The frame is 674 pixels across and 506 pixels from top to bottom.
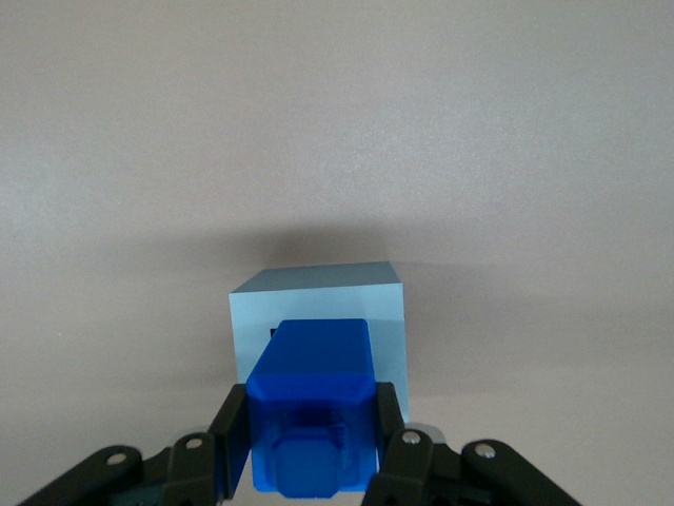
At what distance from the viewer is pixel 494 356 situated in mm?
289

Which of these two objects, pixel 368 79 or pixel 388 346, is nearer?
pixel 388 346

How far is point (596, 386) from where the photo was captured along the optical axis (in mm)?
289

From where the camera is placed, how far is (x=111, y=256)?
0.29m

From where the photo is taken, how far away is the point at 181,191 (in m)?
0.28

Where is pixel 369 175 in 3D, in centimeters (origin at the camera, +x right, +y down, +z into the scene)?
(1.8, -5.3, 27.5)

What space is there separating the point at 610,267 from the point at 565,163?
0.258 ft

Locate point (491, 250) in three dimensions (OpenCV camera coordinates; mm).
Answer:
(103, -2, 279)

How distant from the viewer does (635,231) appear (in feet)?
0.90

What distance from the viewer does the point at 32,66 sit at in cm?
27.3

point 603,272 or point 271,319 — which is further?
point 603,272

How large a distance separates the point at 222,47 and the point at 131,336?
0.21 meters

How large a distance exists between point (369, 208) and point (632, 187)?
0.18 meters

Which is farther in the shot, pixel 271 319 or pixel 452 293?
pixel 452 293

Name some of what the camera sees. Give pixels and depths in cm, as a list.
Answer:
- small bright-blue plastic block (311, 407): 14.3 cm

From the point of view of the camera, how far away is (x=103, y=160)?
0.28 m

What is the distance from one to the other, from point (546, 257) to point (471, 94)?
0.12 m

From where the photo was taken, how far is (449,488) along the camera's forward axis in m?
0.10
